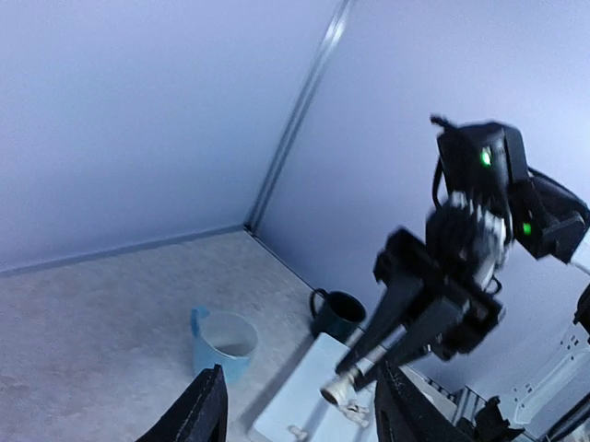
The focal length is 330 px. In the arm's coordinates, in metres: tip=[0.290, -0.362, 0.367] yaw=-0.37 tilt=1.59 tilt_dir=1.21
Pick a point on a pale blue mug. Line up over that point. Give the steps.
Pale blue mug: at (224, 336)
Spot straight below the gripper: below the picture
Gap right in the picture ≈ -0.001 m
Gap up in the picture ≈ 0.275 m
Picture right, in the arm's axes = (cos(yaw), sin(yaw)) = (cos(-0.37), sin(-0.37)) = (0.932, -0.362)
Picture up, in the arm's axes = (-sin(yaw), cos(yaw)) = (0.362, 0.932)
Move = gap right × picture right + gap up × picture up = -0.001 × (0.932, -0.362) + 0.275 × (0.362, 0.932) = (0.099, 0.257) m
New position = tip + move = (0.290, -0.362) + (0.099, 0.257) = (0.389, -0.105) m
Distance to move = √(0.099² + 0.257²) = 0.275 m
Lined up before moving (within 0.02 m)? 0.275 ≥ 0.02, so no
